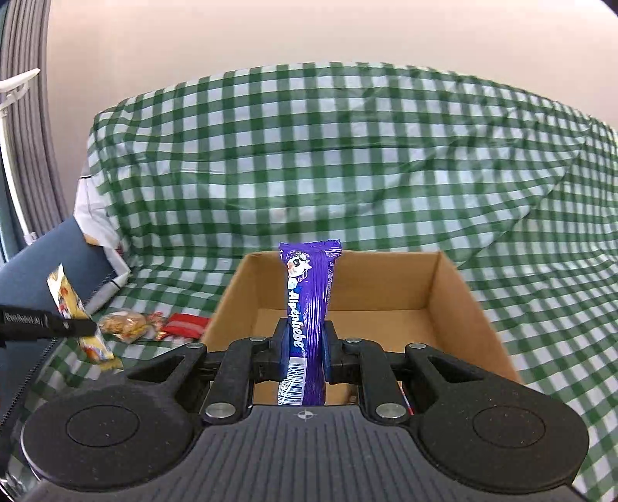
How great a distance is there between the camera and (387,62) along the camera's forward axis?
0.579 meters

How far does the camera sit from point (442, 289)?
14.44 inches

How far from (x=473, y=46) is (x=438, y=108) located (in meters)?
0.303

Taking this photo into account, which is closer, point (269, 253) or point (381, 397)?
point (381, 397)

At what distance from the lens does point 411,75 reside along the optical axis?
1.751 feet

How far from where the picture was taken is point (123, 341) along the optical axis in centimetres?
40.4

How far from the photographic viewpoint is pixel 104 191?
0.523 m

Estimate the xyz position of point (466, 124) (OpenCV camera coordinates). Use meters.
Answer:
(0.371, -0.310, 0.543)

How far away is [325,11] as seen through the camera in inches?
21.07

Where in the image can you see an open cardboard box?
(456, 294)

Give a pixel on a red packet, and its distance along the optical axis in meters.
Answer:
[184, 324], 0.436 meters

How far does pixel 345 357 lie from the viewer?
0.309 feet

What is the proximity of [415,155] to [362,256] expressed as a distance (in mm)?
325

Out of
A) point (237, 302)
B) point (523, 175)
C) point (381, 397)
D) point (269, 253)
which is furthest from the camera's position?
point (523, 175)

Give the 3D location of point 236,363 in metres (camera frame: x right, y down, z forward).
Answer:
(-0.021, 0.031, 0.079)

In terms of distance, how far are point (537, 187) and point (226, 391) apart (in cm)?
74.7

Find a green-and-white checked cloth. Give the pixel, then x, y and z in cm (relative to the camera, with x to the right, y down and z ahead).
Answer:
(348, 162), at (8.8, -20.1, 57.9)

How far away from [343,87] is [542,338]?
634 mm

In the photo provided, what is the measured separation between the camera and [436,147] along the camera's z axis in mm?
556

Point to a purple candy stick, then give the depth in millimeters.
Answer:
(309,294), 131 millimeters

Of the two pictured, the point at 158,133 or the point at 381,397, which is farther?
the point at 158,133
